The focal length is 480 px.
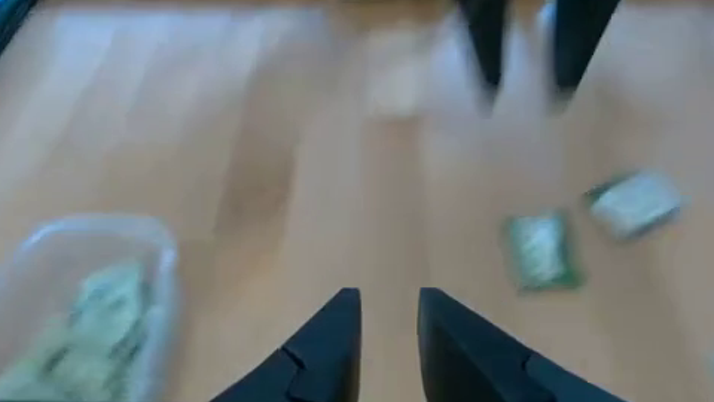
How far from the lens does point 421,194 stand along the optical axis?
33.0cm

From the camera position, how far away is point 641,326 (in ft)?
0.902

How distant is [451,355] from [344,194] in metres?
0.257

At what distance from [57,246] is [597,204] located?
13.40 inches

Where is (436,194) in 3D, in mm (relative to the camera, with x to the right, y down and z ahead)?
(53, -4, 330)

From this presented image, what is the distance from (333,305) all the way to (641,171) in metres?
0.323

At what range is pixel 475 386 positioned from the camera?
6.6cm

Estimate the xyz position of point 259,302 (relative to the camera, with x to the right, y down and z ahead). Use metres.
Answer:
(-0.058, 0.061, 0.281)

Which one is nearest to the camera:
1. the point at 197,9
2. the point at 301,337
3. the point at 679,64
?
the point at 301,337

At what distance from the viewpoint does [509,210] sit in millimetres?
323

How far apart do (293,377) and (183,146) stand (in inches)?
12.71

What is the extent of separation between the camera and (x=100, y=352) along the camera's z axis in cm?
24.0

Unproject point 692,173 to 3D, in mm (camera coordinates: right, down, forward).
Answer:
(230, -18, 343)

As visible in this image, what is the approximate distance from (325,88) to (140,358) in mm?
245

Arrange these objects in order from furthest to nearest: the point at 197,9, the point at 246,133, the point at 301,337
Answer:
the point at 197,9 → the point at 246,133 → the point at 301,337

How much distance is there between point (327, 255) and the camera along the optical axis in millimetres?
301

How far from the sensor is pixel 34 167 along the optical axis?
34.2 centimetres

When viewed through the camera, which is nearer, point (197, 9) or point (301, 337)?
point (301, 337)

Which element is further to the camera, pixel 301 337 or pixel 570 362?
pixel 570 362

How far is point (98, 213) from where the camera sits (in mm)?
318

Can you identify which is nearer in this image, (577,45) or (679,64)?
(577,45)

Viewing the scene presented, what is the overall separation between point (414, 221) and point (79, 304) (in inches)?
8.22

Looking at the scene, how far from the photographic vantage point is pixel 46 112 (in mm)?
377
